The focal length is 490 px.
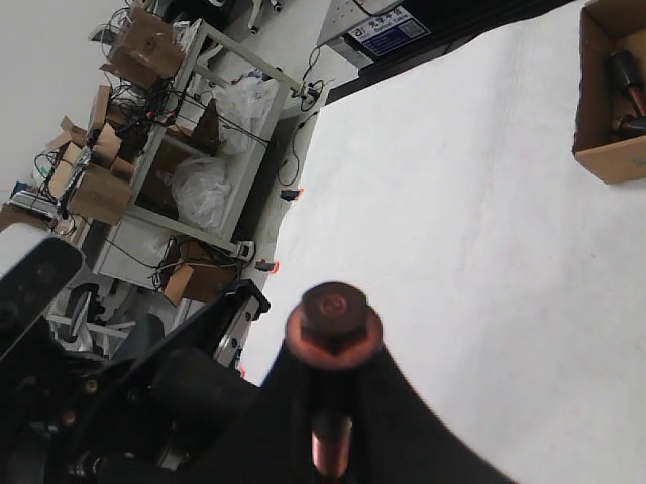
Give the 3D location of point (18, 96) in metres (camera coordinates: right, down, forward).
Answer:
(-1.907, -0.768, 3.081)

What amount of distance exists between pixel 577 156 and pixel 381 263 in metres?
0.251

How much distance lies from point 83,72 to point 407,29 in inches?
126.01

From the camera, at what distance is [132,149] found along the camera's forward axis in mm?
2278

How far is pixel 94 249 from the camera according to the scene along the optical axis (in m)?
2.316

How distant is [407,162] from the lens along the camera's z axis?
59.2cm

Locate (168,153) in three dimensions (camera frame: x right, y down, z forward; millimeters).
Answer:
(-821, -344, 2552)

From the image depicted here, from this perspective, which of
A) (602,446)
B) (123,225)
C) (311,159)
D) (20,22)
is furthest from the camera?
(20,22)

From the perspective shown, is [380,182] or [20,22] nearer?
[380,182]

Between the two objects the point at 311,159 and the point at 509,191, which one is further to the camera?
the point at 311,159

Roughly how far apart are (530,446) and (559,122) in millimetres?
270

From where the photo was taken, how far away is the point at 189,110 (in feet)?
9.343

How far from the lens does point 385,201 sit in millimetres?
599

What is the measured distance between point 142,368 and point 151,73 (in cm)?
241.2

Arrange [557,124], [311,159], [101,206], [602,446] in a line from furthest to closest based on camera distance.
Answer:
1. [101,206]
2. [311,159]
3. [557,124]
4. [602,446]

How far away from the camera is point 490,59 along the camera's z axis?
543 mm

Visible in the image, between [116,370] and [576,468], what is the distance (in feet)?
1.009

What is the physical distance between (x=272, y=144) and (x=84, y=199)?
1028 millimetres

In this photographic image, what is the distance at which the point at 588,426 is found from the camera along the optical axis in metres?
0.335

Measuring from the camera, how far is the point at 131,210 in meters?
2.128

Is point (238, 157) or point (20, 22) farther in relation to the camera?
point (20, 22)

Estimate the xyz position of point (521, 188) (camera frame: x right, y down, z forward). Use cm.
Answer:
(17.4, -3.0, 45.0)

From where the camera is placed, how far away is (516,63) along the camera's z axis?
512 mm
